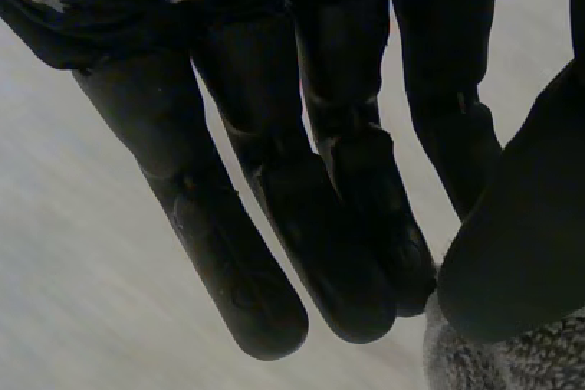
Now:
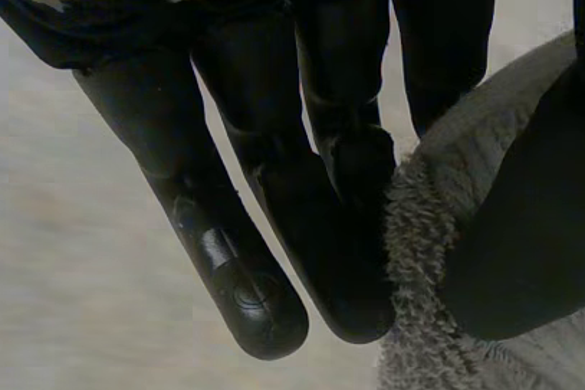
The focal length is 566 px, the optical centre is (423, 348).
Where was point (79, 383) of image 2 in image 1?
out of view
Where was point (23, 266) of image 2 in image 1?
out of view
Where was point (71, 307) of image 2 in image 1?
out of view
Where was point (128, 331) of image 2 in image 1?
out of view
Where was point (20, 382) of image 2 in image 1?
out of view
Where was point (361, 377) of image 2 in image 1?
out of view
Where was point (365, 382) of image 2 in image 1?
out of view
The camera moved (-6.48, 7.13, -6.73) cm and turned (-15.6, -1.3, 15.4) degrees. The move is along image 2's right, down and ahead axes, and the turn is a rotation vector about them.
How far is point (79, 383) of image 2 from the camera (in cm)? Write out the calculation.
Same point in image 1: out of view, so can't triangulate
Depth by eye ≈ 57.3 cm
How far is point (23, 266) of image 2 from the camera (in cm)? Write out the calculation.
Same point in image 1: out of view, so can't triangulate
Depth by eye ≈ 54.1 cm
